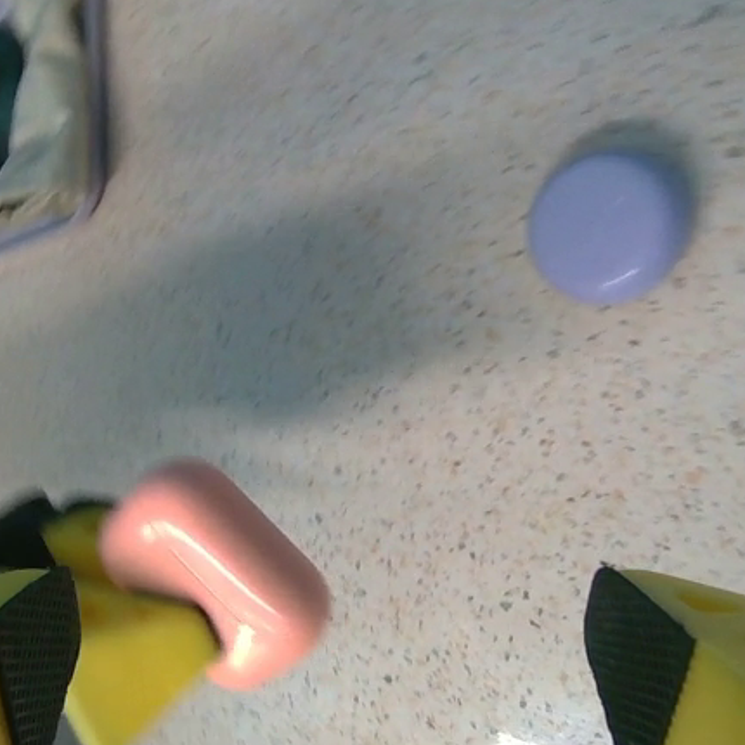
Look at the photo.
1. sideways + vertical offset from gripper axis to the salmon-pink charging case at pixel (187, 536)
left 3.2 cm, down 3.6 cm
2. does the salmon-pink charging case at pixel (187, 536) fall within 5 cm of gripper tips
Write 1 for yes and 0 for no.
0
